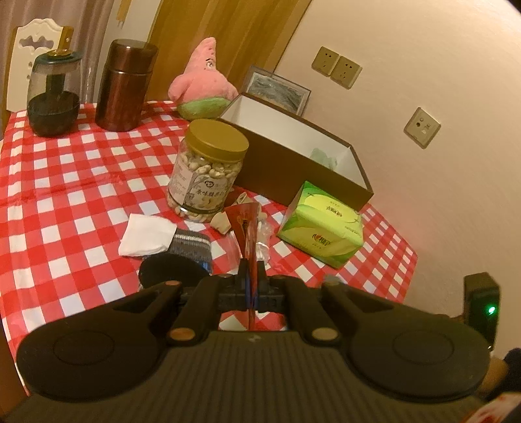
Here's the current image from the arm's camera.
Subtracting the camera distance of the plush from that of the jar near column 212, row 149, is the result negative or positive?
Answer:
Negative.
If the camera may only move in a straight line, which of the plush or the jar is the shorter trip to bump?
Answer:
The jar.
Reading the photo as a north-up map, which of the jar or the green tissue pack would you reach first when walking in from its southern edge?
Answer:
The green tissue pack.
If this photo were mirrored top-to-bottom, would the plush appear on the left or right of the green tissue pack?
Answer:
Left.
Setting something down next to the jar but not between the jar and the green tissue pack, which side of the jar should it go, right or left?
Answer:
Left.
